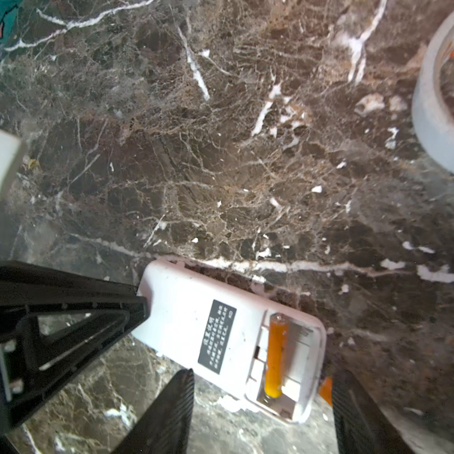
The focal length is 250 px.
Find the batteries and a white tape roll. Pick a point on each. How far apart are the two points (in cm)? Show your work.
Batteries: pixel (276, 354), depth ≈ 13.6 cm
White tape roll: pixel (451, 129), depth ≈ 11.9 cm
Gap in the image plane ≈ 13.3 cm
Depth gap = 13.6 - 11.9 = 1.7 cm
Straight-line distance = √(gap in the image plane² + depth gap²) = √(13.3² + 1.7²) = 13.4 cm
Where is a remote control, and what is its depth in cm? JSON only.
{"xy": [200, 314], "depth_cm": 15.9}
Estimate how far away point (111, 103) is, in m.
0.249
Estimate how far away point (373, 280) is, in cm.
14.4
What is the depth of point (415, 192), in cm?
14.3
